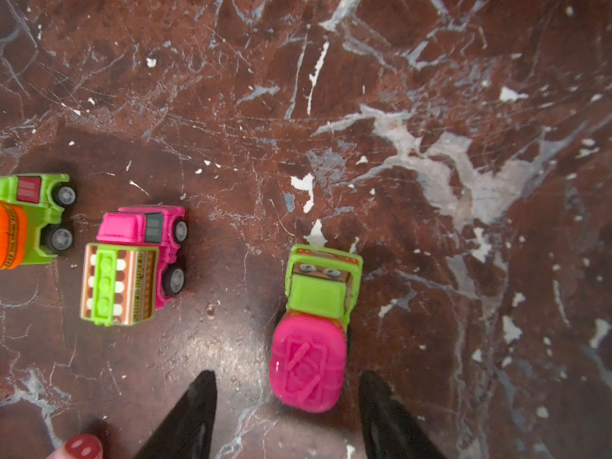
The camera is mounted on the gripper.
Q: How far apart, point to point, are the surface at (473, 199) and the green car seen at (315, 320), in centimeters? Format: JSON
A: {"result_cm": 8.0}
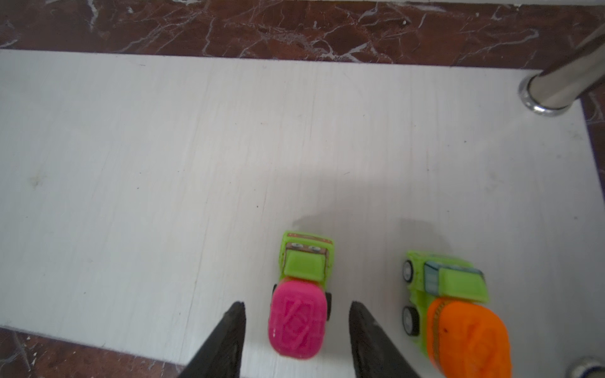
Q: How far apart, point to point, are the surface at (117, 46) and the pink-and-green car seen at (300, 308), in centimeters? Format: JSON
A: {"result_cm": 36.9}
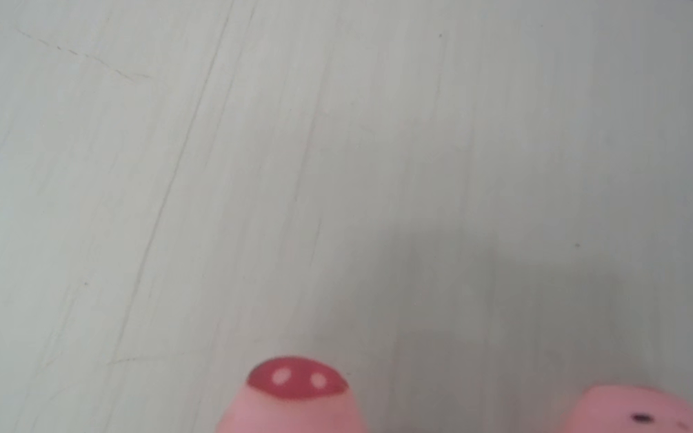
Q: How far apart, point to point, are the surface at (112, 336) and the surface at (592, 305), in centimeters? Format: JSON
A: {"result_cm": 11.8}
